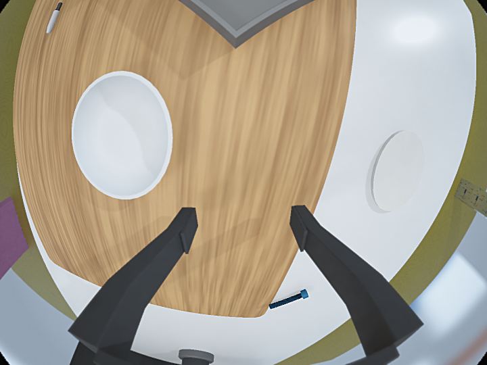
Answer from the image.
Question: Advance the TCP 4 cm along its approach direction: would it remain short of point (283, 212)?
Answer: no

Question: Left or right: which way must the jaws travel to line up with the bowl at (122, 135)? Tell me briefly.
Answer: Confirmed: left.

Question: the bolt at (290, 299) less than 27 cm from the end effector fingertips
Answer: yes

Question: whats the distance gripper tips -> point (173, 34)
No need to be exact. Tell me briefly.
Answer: The fingertips are 15 cm from point (173, 34).

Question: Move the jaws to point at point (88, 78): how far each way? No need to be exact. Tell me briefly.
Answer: Translate 13 cm to the left and 12 cm up.

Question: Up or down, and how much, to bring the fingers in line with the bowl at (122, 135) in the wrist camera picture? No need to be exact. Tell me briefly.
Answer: Estimate: 6 cm up.

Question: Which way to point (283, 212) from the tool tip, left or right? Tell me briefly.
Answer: Right, I think.

